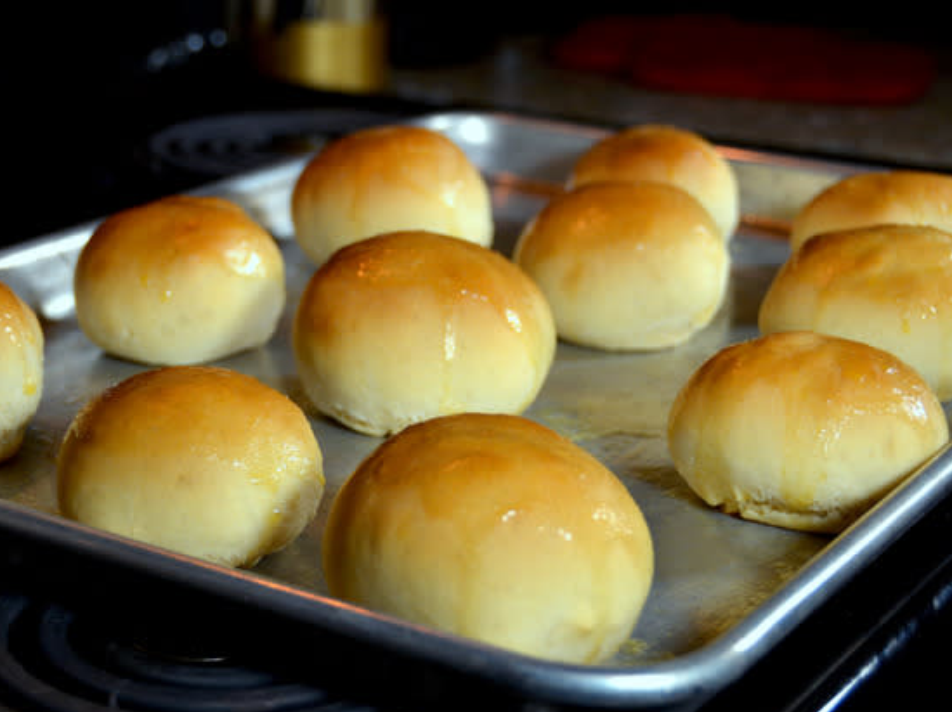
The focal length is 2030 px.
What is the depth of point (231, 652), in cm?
53.9
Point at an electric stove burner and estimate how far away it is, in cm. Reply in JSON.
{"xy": [129, 688], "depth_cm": 52.4}
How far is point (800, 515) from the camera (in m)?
0.65
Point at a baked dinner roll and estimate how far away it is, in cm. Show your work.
Pixel: (493, 539)
Edge pixels: (333, 501), (649, 577)
Span in pixels = sqrt((649 - 333)^2 + (577 - 501)^2) = 325 px
Physical span: about 8.9 cm
Depth = focal length * physical span / span in pixels = 2030 * 8.9 / 325 = 55.6 cm
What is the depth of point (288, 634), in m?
0.52
